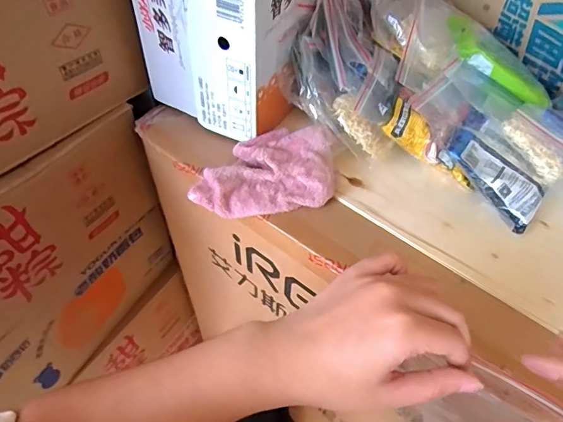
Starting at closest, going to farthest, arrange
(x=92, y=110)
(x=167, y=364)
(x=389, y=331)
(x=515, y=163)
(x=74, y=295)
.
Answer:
(x=389, y=331), (x=167, y=364), (x=515, y=163), (x=92, y=110), (x=74, y=295)

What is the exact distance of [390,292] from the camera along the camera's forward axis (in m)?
0.26

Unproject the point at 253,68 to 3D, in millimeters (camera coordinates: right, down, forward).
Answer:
(-31, -157, 486)

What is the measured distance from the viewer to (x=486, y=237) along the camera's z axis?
49.6 centimetres

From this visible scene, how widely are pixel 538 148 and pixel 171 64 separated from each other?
1.465ft

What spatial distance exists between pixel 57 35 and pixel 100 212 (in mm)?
250

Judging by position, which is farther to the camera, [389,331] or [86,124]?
[86,124]

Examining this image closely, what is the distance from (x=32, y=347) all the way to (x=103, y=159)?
0.32 m

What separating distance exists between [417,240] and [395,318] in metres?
0.27

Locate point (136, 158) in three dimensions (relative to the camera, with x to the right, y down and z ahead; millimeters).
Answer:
(-216, -77, 653)

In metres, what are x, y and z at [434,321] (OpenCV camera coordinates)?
(0.090, 0.065, 0.258)

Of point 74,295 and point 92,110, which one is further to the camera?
point 74,295

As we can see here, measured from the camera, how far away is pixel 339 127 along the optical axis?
545 mm

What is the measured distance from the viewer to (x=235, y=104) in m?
0.54

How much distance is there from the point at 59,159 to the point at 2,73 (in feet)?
0.39

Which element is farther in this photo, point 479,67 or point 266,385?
point 479,67

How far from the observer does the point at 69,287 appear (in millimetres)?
684

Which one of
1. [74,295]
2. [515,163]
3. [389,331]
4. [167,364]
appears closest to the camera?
[389,331]

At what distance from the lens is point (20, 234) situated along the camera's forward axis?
546 mm

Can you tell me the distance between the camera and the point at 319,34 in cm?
53.0

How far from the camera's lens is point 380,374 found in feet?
0.81

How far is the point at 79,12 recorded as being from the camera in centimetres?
49.8

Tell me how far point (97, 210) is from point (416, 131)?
0.45 metres
